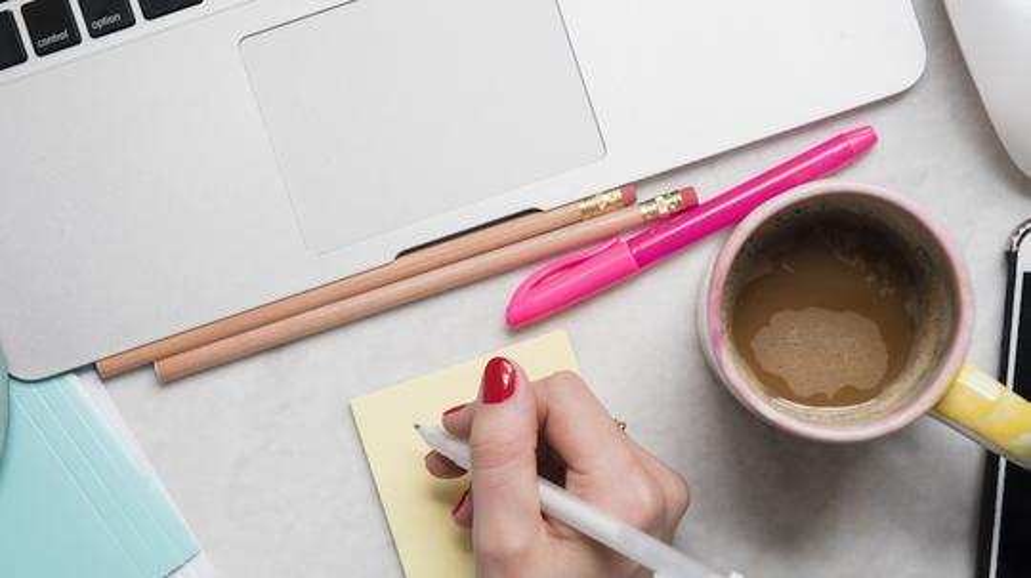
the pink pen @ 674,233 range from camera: 0.552 meters
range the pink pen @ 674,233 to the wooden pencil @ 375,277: 0.101 meters
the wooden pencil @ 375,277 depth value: 0.557 meters
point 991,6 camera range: 0.538 meters
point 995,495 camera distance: 0.548 meters
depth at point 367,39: 0.557 meters
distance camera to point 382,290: 0.557 meters
